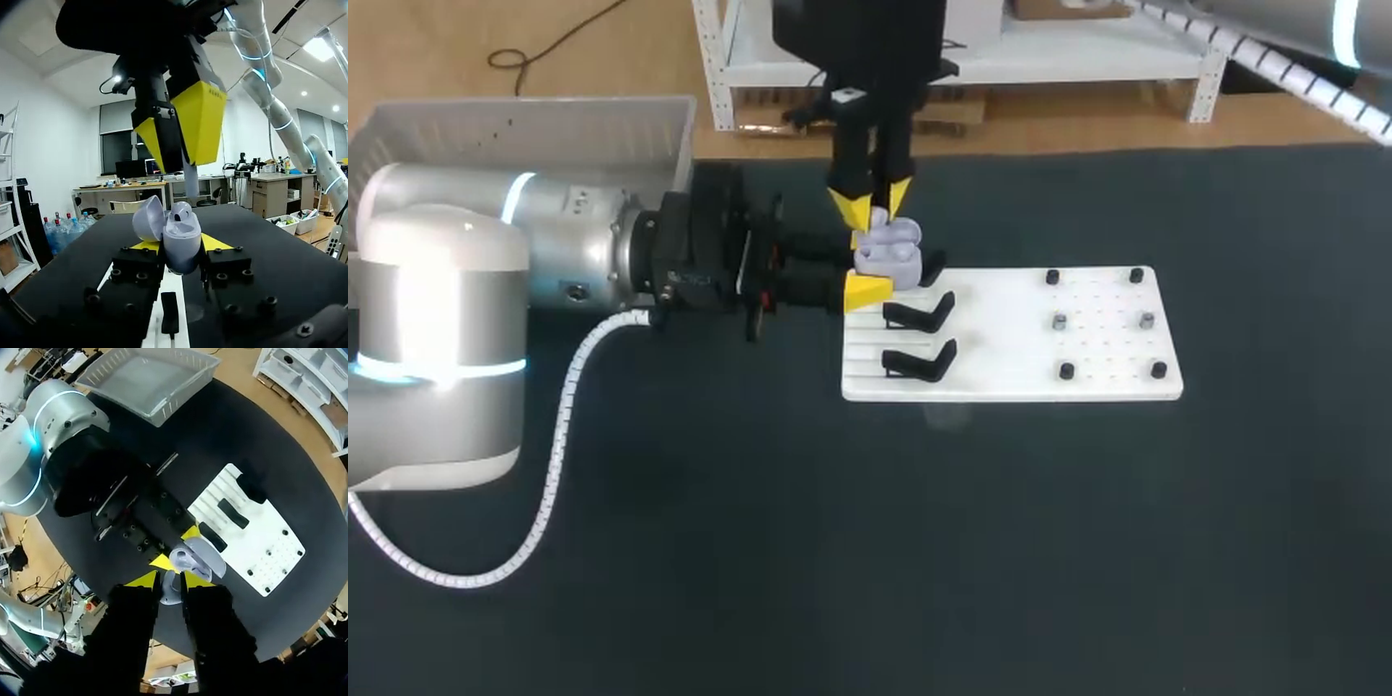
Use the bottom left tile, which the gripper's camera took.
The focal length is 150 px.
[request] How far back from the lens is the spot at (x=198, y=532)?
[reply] approximately 14.2 cm
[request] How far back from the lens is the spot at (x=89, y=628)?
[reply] approximately 40.8 cm
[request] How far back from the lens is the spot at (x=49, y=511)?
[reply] approximately 35.3 cm
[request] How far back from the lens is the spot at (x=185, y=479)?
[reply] approximately 30.1 cm
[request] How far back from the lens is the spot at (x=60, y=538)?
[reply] approximately 35.9 cm
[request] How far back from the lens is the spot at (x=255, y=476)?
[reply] approximately 28.1 cm
